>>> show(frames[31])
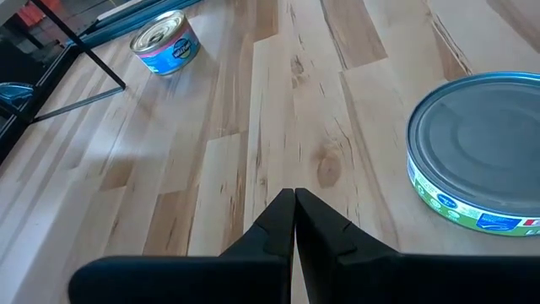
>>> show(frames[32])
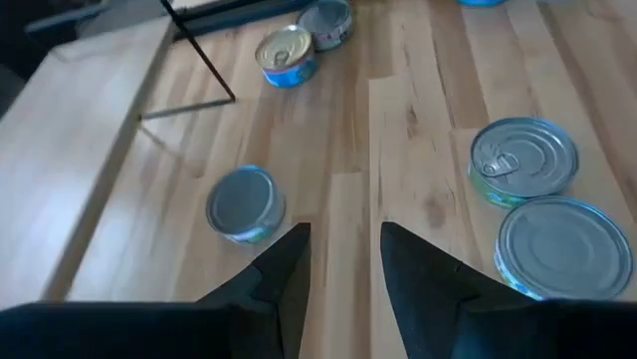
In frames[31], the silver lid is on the right.
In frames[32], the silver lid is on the right.
